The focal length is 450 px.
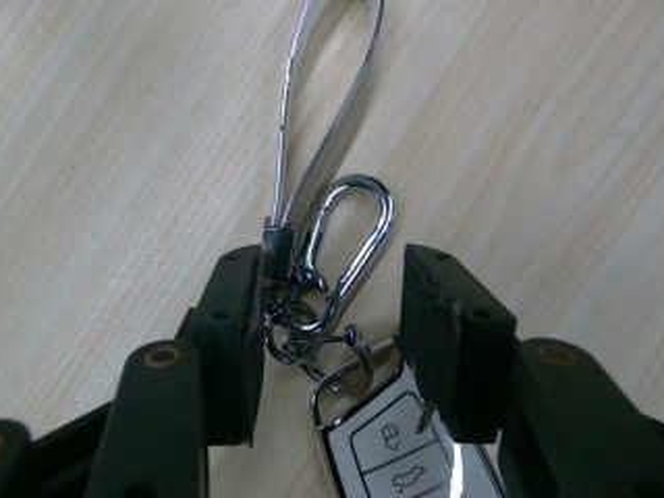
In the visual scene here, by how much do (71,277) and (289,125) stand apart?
7.7 cm

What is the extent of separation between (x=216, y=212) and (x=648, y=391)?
13.0 centimetres

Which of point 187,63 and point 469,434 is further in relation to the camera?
point 187,63

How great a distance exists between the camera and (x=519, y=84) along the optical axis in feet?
0.432

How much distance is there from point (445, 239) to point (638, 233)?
0.054 m

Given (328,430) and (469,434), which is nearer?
(469,434)

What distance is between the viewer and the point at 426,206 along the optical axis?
0.129 metres

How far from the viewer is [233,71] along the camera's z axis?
129 mm

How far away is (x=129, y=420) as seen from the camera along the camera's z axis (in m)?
0.054

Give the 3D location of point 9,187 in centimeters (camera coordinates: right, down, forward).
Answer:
(-9.5, -1.8, 12.5)

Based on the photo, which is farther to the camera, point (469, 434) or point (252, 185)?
point (252, 185)

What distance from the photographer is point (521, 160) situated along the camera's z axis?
0.131 metres

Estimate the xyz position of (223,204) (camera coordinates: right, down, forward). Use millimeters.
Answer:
(-31, -13, 127)

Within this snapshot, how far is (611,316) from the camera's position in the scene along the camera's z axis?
130 millimetres

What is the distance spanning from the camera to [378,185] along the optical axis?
126mm

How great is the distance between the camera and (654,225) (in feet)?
0.432

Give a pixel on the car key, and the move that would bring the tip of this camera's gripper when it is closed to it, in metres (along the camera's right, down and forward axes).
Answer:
(403,447), offset (0.018, 0.045, 0.007)

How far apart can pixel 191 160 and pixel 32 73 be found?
0.181ft
